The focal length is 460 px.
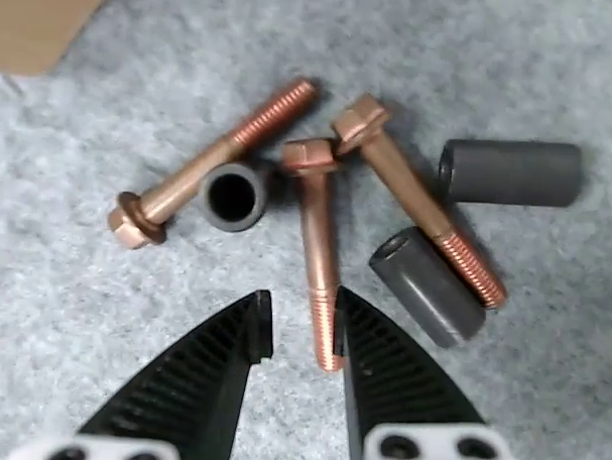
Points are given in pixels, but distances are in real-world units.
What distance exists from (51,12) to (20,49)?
0.046 ft

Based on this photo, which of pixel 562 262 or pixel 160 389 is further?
pixel 562 262

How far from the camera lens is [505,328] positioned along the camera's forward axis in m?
0.15

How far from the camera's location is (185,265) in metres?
0.16

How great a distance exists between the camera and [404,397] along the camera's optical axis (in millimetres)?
90

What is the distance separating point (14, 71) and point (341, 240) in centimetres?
11.2

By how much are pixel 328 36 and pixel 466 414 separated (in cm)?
11.1

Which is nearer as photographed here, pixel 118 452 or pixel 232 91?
pixel 118 452

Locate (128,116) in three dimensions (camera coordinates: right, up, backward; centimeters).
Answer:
(-6.0, 3.8, -15.2)

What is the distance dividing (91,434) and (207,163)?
0.287 feet

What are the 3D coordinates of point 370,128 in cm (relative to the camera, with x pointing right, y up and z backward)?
(1.9, 2.9, -13.2)

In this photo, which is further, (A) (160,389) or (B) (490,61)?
(B) (490,61)

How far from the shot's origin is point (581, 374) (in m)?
0.15

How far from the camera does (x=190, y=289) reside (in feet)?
0.53

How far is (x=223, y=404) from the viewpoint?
0.307 feet

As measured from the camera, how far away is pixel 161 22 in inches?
5.70

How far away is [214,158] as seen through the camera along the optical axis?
0.14 m
